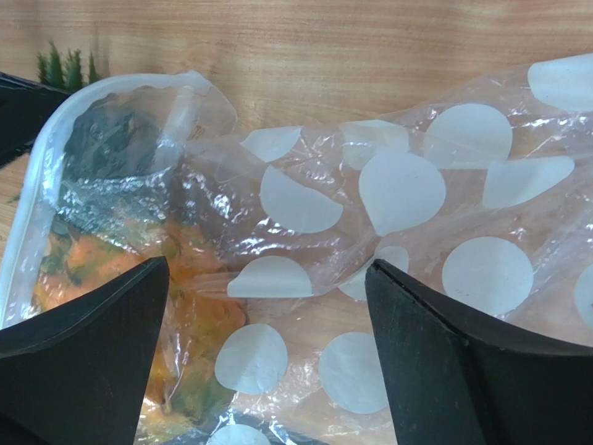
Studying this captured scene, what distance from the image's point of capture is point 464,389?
0.254ft

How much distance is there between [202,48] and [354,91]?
0.080 m

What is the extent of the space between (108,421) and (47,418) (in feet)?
0.094

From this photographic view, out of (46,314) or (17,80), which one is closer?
(46,314)

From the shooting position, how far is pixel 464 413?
78mm

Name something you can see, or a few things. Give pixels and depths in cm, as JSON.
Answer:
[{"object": "bag", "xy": [396, 185], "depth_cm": 18.4}]

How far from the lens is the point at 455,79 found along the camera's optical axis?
0.553 feet

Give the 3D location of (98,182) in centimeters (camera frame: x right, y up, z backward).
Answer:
(-8.3, 1.7, -16.0)

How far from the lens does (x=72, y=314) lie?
3.50 inches

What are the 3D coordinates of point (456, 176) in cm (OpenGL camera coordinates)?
(6.9, 2.0, -17.8)

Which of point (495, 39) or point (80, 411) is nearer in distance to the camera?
point (80, 411)

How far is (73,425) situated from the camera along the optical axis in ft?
0.252

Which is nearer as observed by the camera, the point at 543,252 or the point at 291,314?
the point at 543,252

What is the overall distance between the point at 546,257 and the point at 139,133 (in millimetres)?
185

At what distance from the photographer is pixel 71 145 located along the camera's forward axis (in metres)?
0.151

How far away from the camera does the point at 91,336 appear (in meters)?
0.085

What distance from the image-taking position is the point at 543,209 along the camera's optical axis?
17.4cm

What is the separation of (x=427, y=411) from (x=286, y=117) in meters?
0.142
